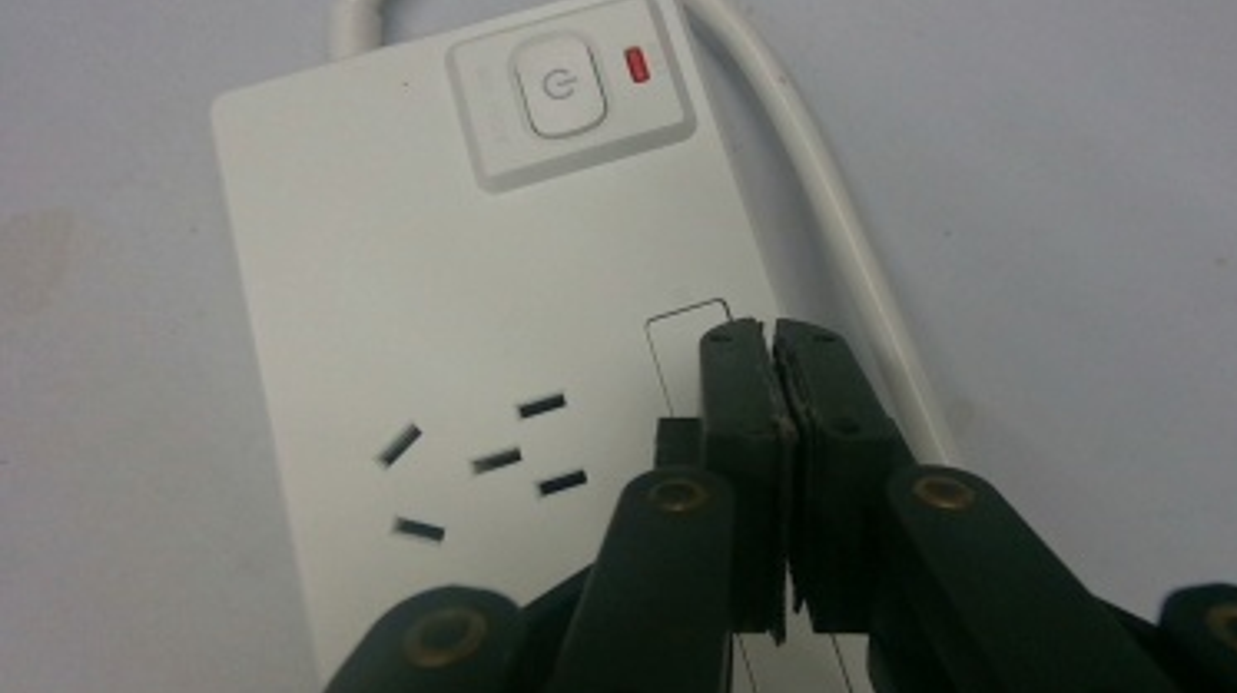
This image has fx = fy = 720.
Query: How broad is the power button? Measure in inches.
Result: 0.5 inches
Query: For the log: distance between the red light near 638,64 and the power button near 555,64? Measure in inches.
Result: 0.6 inches
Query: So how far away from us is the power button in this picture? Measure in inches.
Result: 4.8 inches
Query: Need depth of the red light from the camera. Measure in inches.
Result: 4.8 inches
